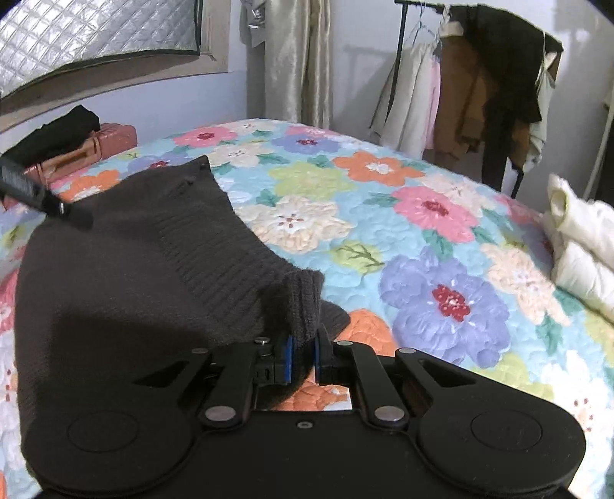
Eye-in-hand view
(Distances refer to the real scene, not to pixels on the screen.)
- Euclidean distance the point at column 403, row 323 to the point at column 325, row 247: 123 mm
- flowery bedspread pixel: column 422, row 238
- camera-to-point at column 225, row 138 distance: 634 mm
